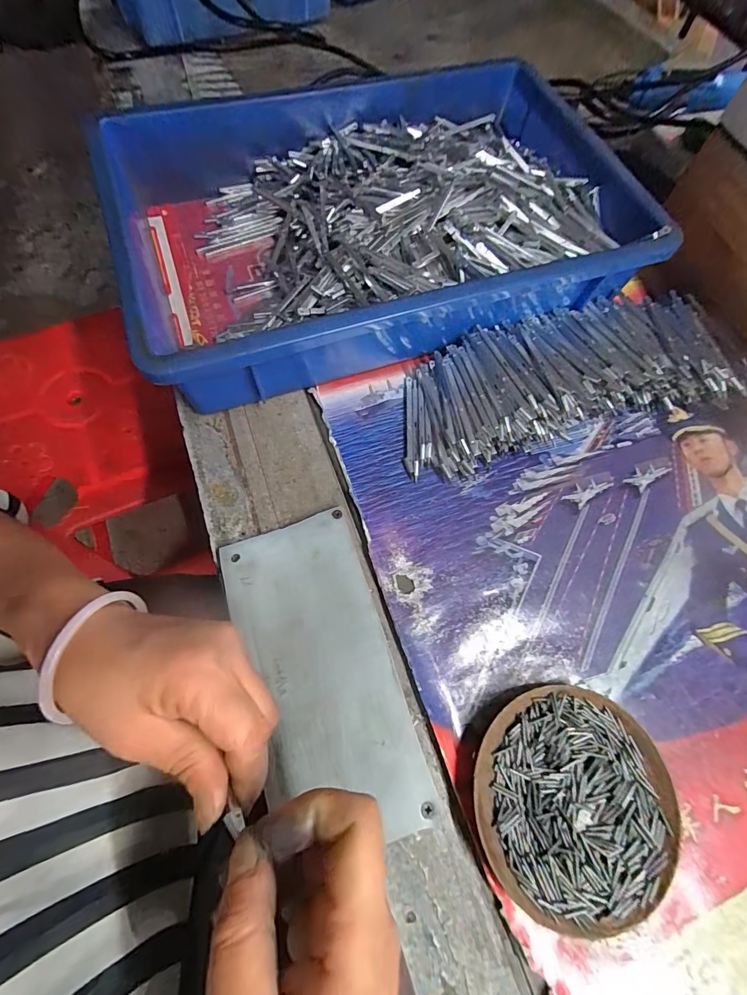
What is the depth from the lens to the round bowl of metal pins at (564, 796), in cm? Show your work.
Edges: (572, 686), (572, 938)
Real span parallel to the image plane ~ 15.1 cm
Apparent span = 938 - 686 = 252 px
Focal length ~ 400 px
Distance from the camera = focal length * real span / apparent span = 400 * 15.1 / 252 = 24.0 cm
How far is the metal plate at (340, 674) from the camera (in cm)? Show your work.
Edges: (286, 525), (391, 843)
Real span parallel to the image plane ~ 21.6 cm
Apparent span = sqrt((391 - 286)**2 + (843 - 525)**2) = 335 px
Distance from the camera = focal length * real span / apparent span = 400 * 21.6 / 335 = 25.8 cm
